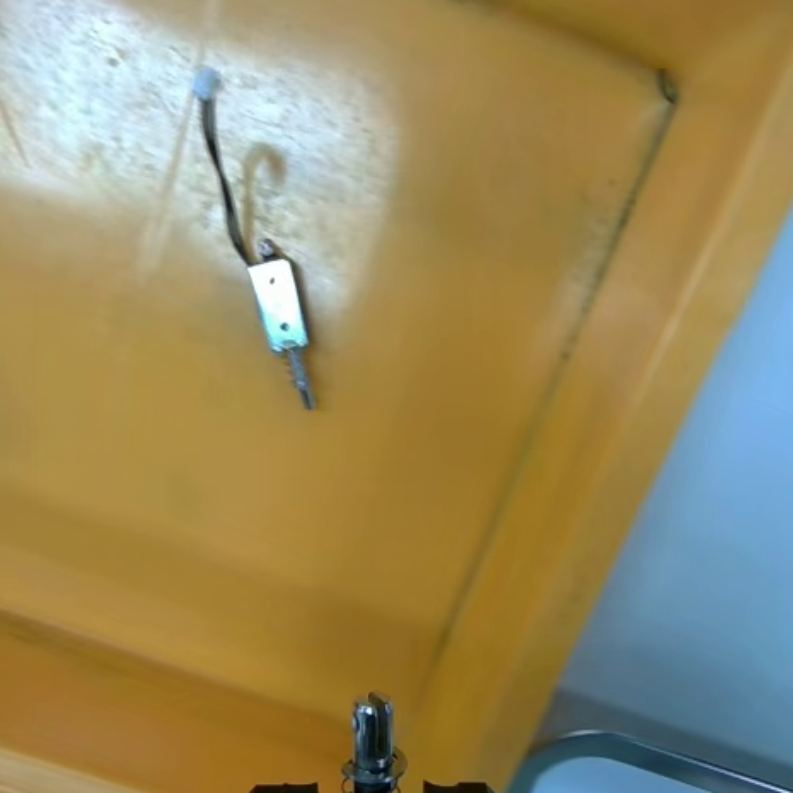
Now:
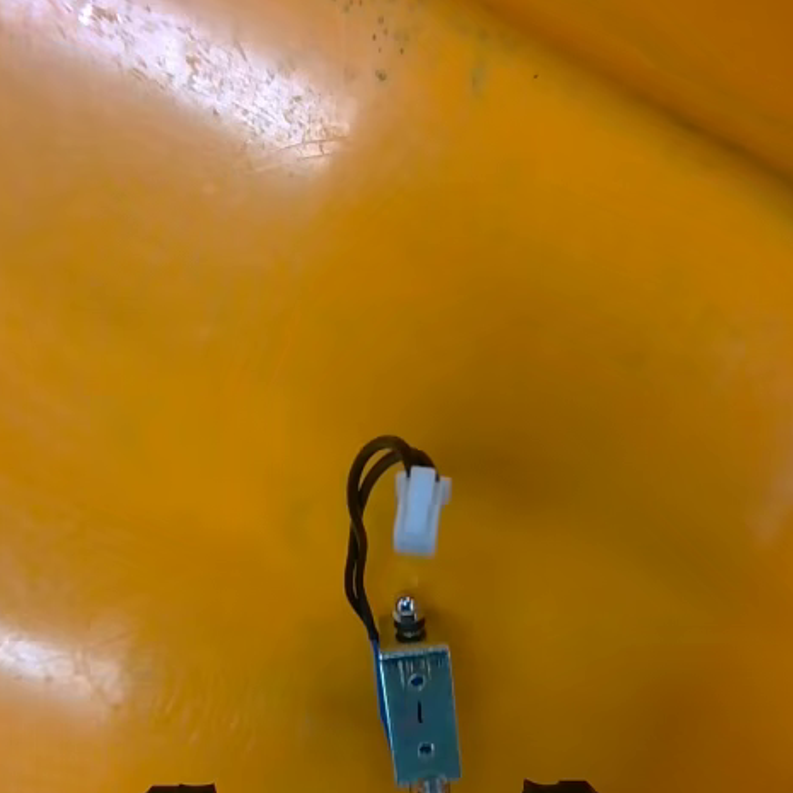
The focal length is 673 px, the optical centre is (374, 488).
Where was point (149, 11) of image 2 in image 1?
out of view
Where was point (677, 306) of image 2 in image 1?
[395, 53]
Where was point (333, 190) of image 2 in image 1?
[198, 12]
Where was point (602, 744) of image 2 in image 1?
[411, 349]
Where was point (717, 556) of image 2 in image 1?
[453, 208]
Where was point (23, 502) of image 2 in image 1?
[52, 216]
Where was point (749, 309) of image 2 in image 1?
[436, 50]
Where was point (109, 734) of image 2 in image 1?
[111, 369]
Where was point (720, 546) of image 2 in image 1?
[453, 201]
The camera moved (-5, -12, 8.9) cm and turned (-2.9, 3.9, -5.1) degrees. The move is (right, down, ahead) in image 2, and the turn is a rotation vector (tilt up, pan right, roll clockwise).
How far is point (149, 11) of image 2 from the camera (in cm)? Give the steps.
In image 1: out of view, so can't triangulate
Depth by eye ≈ 10.5 cm
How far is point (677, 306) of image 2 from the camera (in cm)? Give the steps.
In image 1: (395, 53)
Lens distortion: small
Without the rotation = (395, 53) rotated by (2.9, -3.9, 5.1) degrees = (391, 6)
Parallax in y = 6 − 306 = -300 px
Pixels from centre = 6 − 488 = -482 px
Depth = (focal length × move down − pixels from centre × move ahead) / parallax = (673 × (-12) − (-482) × 8.9) / (-300) = (-8076 − (-4289.8)) / (-300) = -3786.2 / (-300) = 12.6 cm
